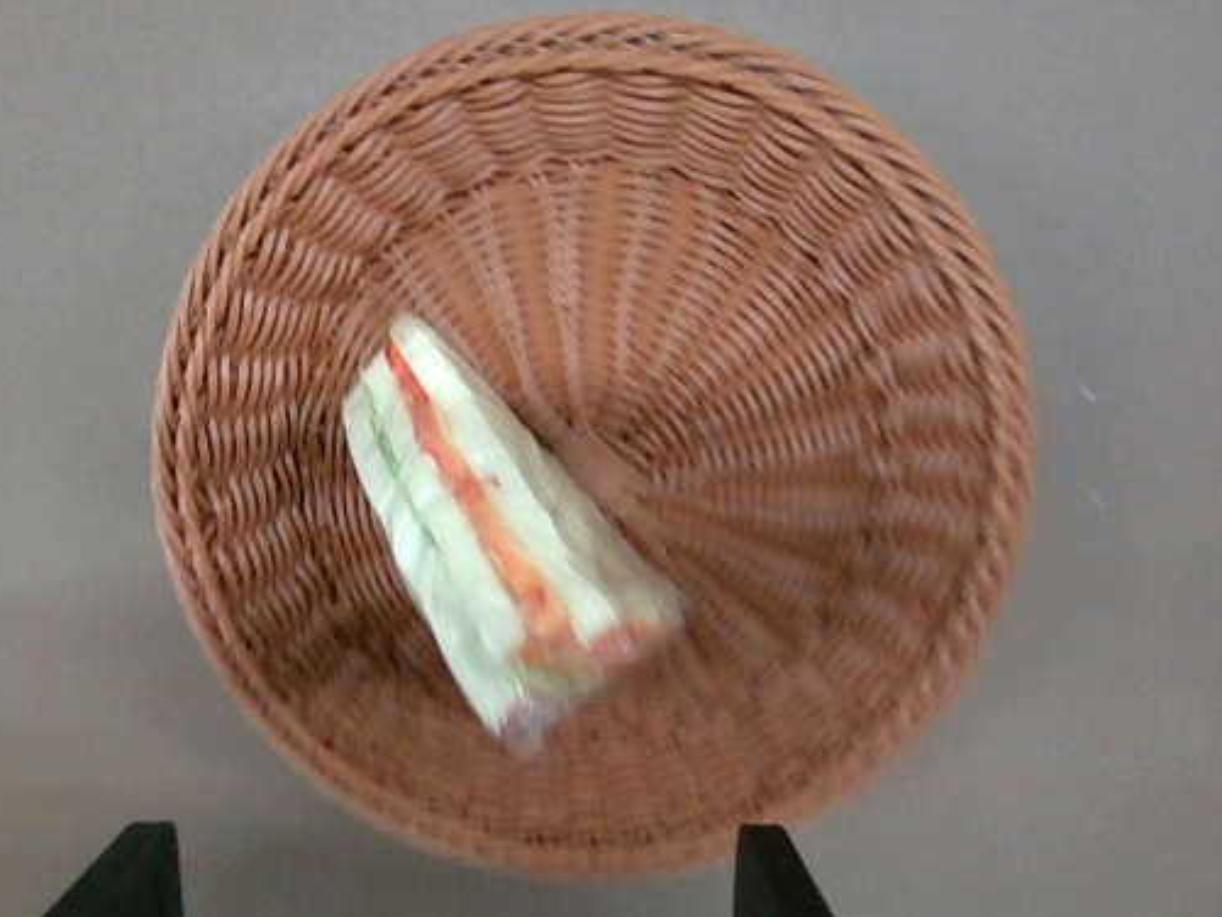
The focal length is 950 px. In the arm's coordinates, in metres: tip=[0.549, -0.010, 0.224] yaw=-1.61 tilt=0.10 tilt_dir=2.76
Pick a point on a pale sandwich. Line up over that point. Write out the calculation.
Pale sandwich: pixel (501, 535)
Going straight down, the gripper lands at: (499, 639)
Gap right in the image ≈ -0.001 m
Gap up in the image ≈ 0.024 m
Image right, in the arm's axes = (cos(yaw), sin(yaw)) = (cos(-1.61), sin(-1.61)) = (-0.039, -0.999)
Image up, in the arm's axes = (-sin(yaw), cos(yaw)) = (0.999, -0.039)
Move = gap right * image right + gap up * image up = -0.001 * (-0.039, -0.999) + 0.024 * (0.999, -0.039) = (0.024, 0.000) m
New position = tip + move = (0.549, -0.010) + (0.024, 0.000) = (0.573, -0.010) m
Length of the move = sqrt(0.024^2 + 0.000^2) = 0.024 m
Lined up before the move (within 0.02 m)? 0.024 >= 0.02, so no
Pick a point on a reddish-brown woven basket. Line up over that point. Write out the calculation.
Reddish-brown woven basket: pixel (857, 462)
Going straight down, the gripper lands at: (499, 639)
Gap right in the image ≈ 0.126 m
Gap up in the image ≈ 0.028 m
Image right, in the arm's axes = (cos(yaw), sin(yaw)) = (cos(-1.61), sin(-1.61)) = (-0.039, -0.999)
Image up, in the arm's axes = (-sin(yaw), cos(yaw)) = (0.999, -0.039)
Move = gap right * image right + gap up * image up = 0.126 * (-0.039, -0.999) + 0.028 * (0.999, -0.039) = (0.023, -0.127) m
New position = tip + move = (0.549, -0.010) + (0.023, -0.127) = (0.572, -0.137) m
Length of the move = sqrt(0.023^2 + (-0.127)^2) = 0.129 m
Lined up before the move (within 0.02 m)? 0.129 >= 0.02, so no
